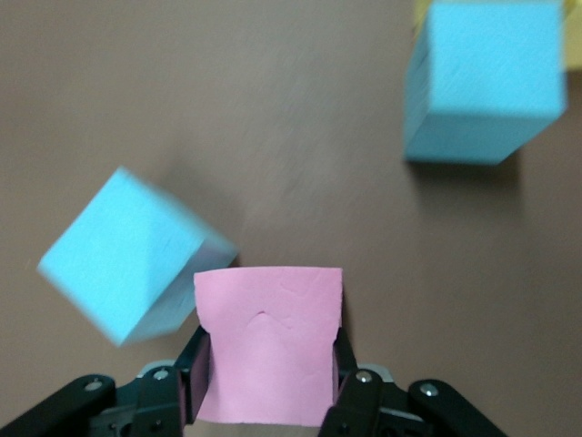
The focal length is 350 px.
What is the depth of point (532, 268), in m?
0.202
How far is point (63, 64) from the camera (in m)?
0.263
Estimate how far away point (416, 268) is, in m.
0.208
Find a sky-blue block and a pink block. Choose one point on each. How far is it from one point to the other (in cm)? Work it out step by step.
Sky-blue block: at (125, 261), depth: about 16.3 cm
Pink block: at (271, 319), depth: about 14.4 cm
Difference across the image: about 7.2 cm
Depth difference = 16.3 - 14.4 = 1.9 cm
Total distance = sqrt(difference across the image^2 + depth difference^2) = sqrt(7.2^2 + 1.9^2) = 7.4 cm
